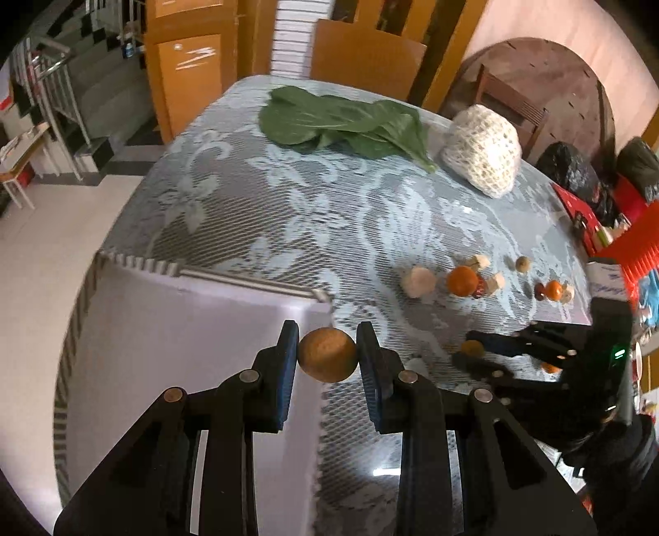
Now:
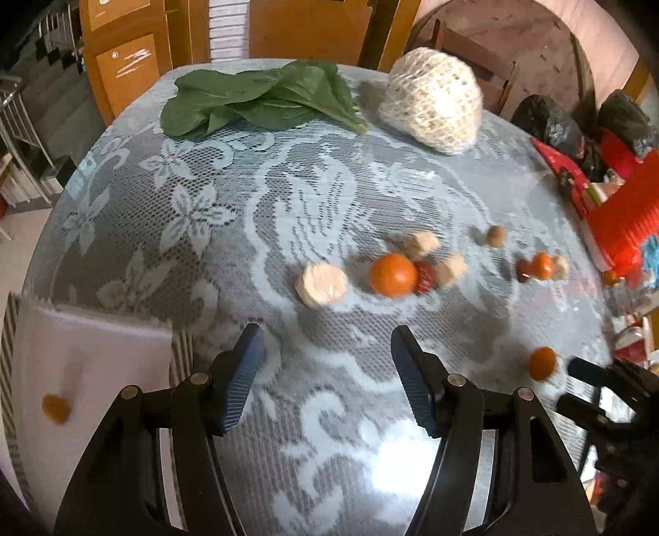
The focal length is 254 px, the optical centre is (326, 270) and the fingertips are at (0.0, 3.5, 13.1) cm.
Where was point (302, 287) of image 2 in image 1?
[405, 284]
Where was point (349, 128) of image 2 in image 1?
[421, 166]
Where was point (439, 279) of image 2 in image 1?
[488, 289]
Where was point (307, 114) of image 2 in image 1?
[392, 149]
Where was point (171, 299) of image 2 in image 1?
[300, 281]
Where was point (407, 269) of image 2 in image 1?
[473, 279]
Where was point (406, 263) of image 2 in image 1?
[473, 275]
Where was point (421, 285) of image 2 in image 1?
[478, 291]
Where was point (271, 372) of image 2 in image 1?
[382, 341]
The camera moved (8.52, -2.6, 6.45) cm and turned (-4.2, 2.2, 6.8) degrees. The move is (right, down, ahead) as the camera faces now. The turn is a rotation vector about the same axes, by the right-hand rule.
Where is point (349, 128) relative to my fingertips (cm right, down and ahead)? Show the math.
In image 1: (421, 166)
Lens distortion: too large to triangulate
Depth by eye ≈ 28.7 cm
Right of the camera ≈ 2.9 cm
Down from the camera ≈ -18.2 cm
From the fingertips = (right, down, depth) - fingertips = (2.9, -18.2, 28.7) - (0.0, 3.5, 13.1) = (2.9, -21.7, 15.6) cm
Would the fingertips close on that exact spot? no
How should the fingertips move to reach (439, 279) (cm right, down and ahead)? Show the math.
In image 1: (488, 289)
Lens distortion: too large to triangulate
Depth by eye ≈ 18.8 cm
Right of the camera ≈ 9.0 cm
Down from the camera ≈ 0.7 cm
From the fingertips = (right, down, depth) - fingertips = (9.0, 0.7, 18.8) - (0.0, 3.5, 13.1) = (9.0, -2.8, 5.7) cm
Would the fingertips close on that exact spot? no
